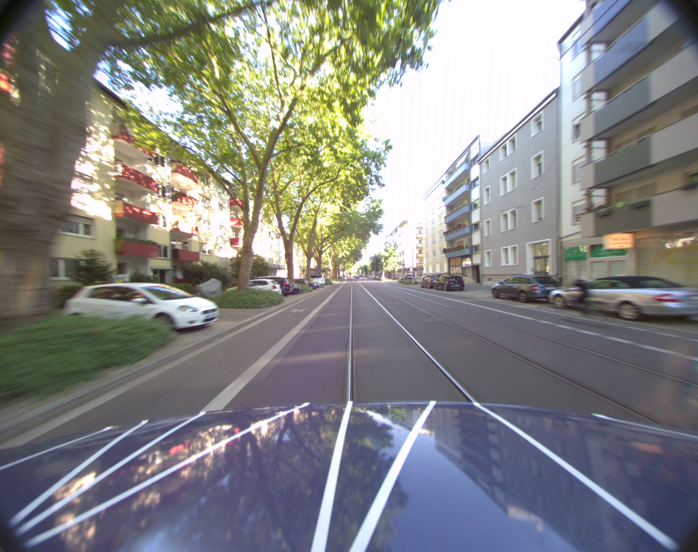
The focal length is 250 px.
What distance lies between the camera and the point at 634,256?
1312 cm

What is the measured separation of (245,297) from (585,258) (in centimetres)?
2130

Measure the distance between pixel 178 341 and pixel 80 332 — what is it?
2.40 m

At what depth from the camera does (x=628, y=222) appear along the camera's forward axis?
12010 mm

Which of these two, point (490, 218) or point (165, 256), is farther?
point (490, 218)

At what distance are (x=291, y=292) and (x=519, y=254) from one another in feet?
66.3

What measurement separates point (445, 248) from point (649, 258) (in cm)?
2598

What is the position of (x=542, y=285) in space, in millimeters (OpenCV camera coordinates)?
(9550, 349, 12204)

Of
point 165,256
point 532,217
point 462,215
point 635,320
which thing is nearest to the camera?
point 635,320

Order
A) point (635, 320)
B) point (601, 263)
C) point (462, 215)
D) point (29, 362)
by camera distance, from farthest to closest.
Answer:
point (462, 215), point (601, 263), point (635, 320), point (29, 362)

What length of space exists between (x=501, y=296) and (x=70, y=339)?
59.1ft

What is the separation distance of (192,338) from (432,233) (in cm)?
4463

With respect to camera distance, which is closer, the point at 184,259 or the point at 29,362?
the point at 29,362

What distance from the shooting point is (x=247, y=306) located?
41.4 ft

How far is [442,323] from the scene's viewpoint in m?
8.00

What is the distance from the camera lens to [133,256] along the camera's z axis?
18.2 meters

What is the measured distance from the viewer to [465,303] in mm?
13189

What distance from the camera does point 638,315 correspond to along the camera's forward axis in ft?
25.2

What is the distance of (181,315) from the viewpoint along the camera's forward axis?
268 inches

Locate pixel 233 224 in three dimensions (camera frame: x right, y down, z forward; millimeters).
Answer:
(-16470, -7579, 34388)

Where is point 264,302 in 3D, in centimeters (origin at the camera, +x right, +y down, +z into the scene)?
(-461, 126, 1315)

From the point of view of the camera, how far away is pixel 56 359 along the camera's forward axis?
3.85 m

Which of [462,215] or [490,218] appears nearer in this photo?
[490,218]
